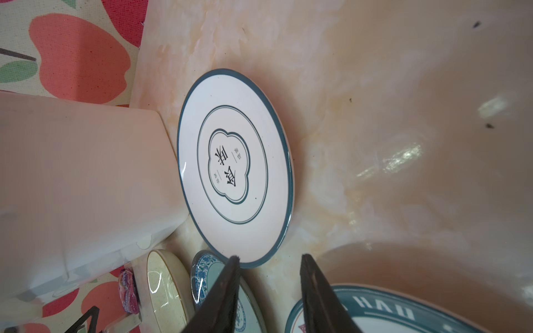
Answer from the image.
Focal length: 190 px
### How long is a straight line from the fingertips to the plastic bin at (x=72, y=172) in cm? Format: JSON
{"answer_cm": 22.1}

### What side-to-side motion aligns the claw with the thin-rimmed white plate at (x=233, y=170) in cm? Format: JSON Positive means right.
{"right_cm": -3.7}

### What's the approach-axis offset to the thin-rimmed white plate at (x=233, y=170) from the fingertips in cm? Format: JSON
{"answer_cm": 10.9}

